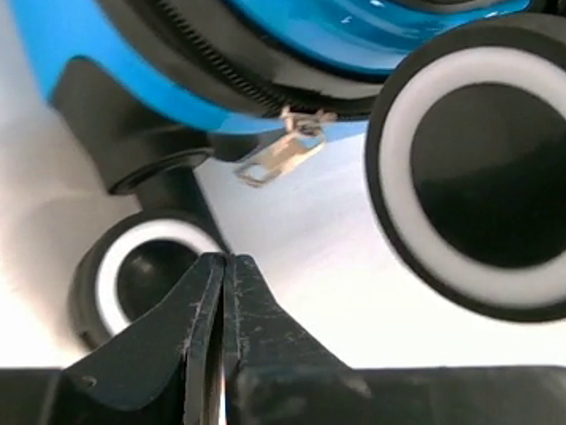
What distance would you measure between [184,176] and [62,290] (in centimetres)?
6.2

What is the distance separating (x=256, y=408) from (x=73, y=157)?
22.6cm

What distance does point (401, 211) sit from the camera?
0.402ft

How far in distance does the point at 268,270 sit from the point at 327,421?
254 mm

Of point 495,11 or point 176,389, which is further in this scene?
point 495,11

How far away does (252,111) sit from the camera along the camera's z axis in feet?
0.558

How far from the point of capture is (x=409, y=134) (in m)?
0.116

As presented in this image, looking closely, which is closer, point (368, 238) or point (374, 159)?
point (374, 159)

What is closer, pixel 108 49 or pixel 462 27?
pixel 462 27

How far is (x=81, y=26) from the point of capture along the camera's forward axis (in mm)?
180

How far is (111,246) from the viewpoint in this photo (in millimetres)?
201

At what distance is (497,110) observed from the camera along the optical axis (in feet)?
0.342

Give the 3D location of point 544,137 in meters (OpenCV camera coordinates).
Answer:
(0.042, -0.012, 0.101)

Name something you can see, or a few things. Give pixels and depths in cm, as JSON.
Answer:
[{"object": "large wheel", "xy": [522, 173], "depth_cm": 10.6}]

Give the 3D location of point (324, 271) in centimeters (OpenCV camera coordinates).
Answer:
(1.9, 2.9, 30.4)

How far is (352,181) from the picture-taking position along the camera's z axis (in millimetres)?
333

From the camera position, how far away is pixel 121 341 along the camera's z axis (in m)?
0.089
